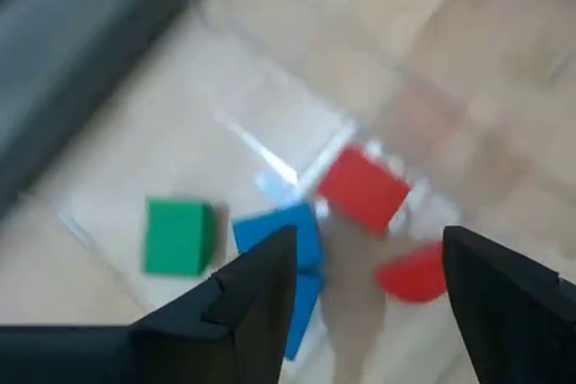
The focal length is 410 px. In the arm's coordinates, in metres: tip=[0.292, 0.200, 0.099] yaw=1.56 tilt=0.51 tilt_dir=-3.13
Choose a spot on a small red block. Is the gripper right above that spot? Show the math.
Small red block: at (410, 277)
Going straight down, the gripper lands at: (355, 249)
Gap right in the picture ≈ 0.023 m
Gap up in the picture ≈ -0.012 m
Picture right, in the arm's axes = (cos(yaw), sin(yaw)) = (cos(1.56), sin(1.56)) = (0.011, 1.000)
Picture up, in the arm's axes = (-sin(yaw), cos(yaw)) = (-1.000, 0.011)
Move = gap right · picture right + gap up · picture up = 0.023 · (0.011, 1.000) + (-0.012) · (-1.000, 0.011) = (0.012, 0.023) m
Goal = tip + move = (0.292, 0.200) + (0.012, 0.023) = (0.304, 0.223) m
Distance to move = √(0.012² + 0.023²) = 0.026 m
Lined up (within 0.02 m)? 0.026 ≥ 0.02, so no
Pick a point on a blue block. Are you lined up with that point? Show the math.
Blue block: at (254, 228)
Going straight down, the gripper lands at: (355, 249)
Gap right in the picture ≈ -0.048 m
Gap up in the picture ≈ 0.010 m
Picture right, in the arm's axes = (cos(yaw), sin(yaw)) = (cos(1.56), sin(1.56)) = (0.011, 1.000)
Picture up, in the arm's axes = (-sin(yaw), cos(yaw)) = (-1.000, 0.011)
Move = gap right · picture right + gap up · picture up = -0.048 · (0.011, 1.000) + 0.010 · (-1.000, 0.011) = (-0.011, -0.048) m
Goal = tip + move = (0.292, 0.200) + (-0.011, -0.048) = (0.281, 0.152) m
Distance to move = √((-0.011)² + (-0.048)²) = 0.049 m
Lined up (within 0.02 m)? 0.049 ≥ 0.02, so no
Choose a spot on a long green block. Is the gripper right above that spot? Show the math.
Long green block: at (182, 219)
Going straight down, the gripper lands at: (355, 249)
Gap right in the picture ≈ -0.084 m
Gap up in the picture ≈ 0.015 m
Picture right, in the arm's axes = (cos(yaw), sin(yaw)) = (cos(1.56), sin(1.56)) = (0.011, 1.000)
Picture up, in the arm's axes = (-sin(yaw), cos(yaw)) = (-1.000, 0.011)
Move = gap right · picture right + gap up · picture up = -0.084 · (0.011, 1.000) + 0.015 · (-1.000, 0.011) = (-0.016, -0.084) m
Goal = tip + move = (0.292, 0.200) + (-0.016, -0.084) = (0.276, 0.116) m
Distance to move = √((-0.016)² + (-0.084)²) = 0.086 m
Lined up (within 0.02 m)? 0.086 ≥ 0.02, so no
